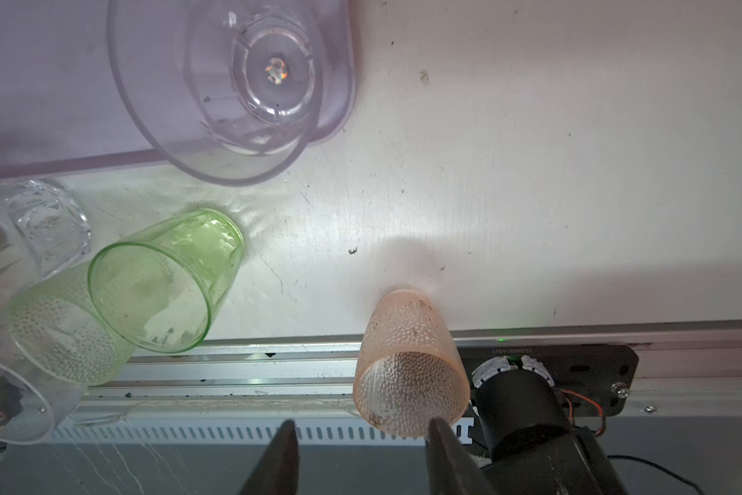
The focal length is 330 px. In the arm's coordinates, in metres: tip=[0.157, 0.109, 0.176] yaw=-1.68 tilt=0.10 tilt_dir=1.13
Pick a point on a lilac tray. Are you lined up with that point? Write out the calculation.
Lilac tray: at (16, 109)
Going straight down, the gripper lands at: (375, 222)
Offset right in the image ≈ -0.249 m
Offset up in the image ≈ 0.073 m
Image right, in the arm's axes = (cos(yaw), sin(yaw)) = (cos(-1.68), sin(-1.68)) = (-0.109, -0.994)
Image up, in the arm's axes = (-sin(yaw), cos(yaw)) = (0.994, -0.109)
Move = offset right · image right + offset up · image up = -0.249 · (-0.109, -0.994) + 0.073 · (0.994, -0.109) = (0.100, 0.240) m
New position = tip + move = (0.157, 0.109) + (0.100, 0.240) = (0.257, 0.349) m
Length of the move = √(0.100² + 0.240²) = 0.260 m
Lined up (within 0.02 m)? 0.260 ≥ 0.02, so no
